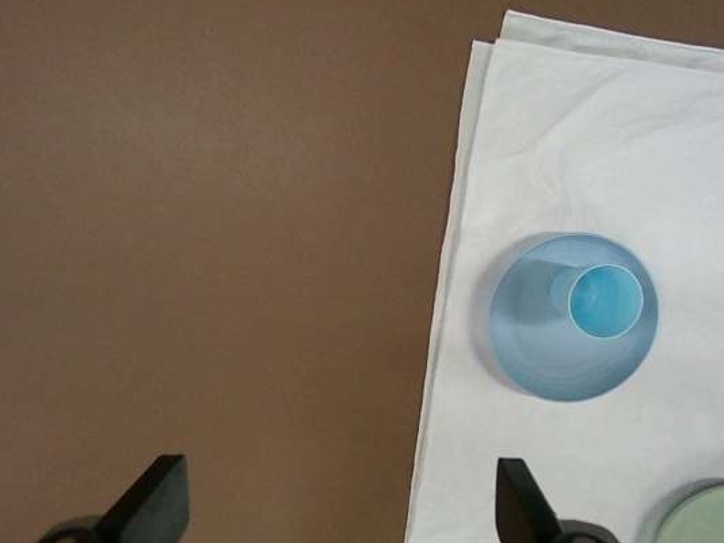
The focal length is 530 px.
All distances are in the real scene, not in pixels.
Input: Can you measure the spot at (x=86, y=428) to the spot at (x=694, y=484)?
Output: 75.8 centimetres.
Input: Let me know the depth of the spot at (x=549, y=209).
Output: 59.3 centimetres.
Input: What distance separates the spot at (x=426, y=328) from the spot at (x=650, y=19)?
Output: 41.7 centimetres.
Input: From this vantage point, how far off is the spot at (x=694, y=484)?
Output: 63.6 centimetres.
